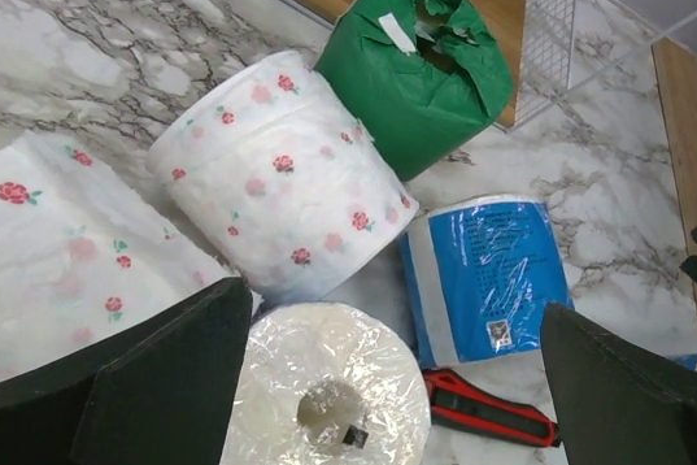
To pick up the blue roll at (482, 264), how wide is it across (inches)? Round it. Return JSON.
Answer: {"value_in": 4}
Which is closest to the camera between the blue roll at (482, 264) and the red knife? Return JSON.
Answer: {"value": "blue roll"}
